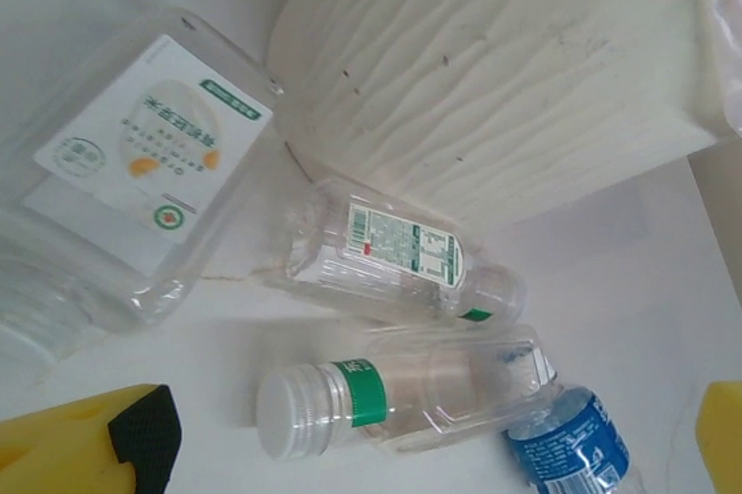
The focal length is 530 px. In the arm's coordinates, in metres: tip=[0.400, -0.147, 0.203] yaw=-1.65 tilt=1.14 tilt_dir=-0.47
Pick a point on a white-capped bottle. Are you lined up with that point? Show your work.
White-capped bottle: at (424, 392)
Spot straight below the gripper: (154, 479)
Gap right in the image ~ 0.140 m
Gap up in the image ~ 0.054 m
Image right, in the arm's axes = (cos(yaw), sin(yaw)) = (cos(-1.65), sin(-1.65)) = (-0.079, -0.997)
Image up, in the arm's axes = (-sin(yaw), cos(yaw)) = (0.997, -0.079)
Move = gap right * image right + gap up * image up = 0.140 * (-0.079, -0.997) + 0.054 * (0.997, -0.079) = (0.043, -0.144) m
Goal = tip + move = (0.400, -0.147) + (0.043, -0.144) = (0.443, -0.291) m
Length of the move = sqrt(0.043**2 + (-0.144)**2) = 0.150 m
Lined up (within 0.02 m)? 0.150 >= 0.02, so no
